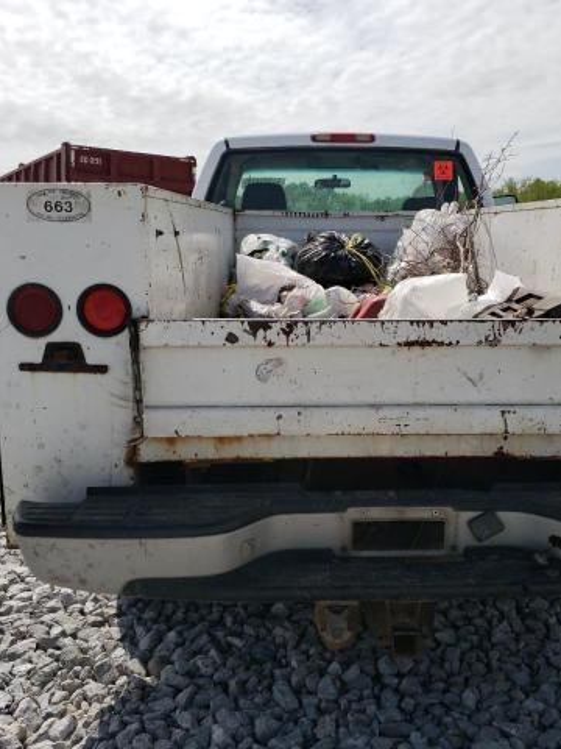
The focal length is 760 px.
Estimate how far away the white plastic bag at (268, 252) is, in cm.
409.0
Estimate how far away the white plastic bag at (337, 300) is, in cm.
329.5
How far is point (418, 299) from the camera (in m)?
2.838
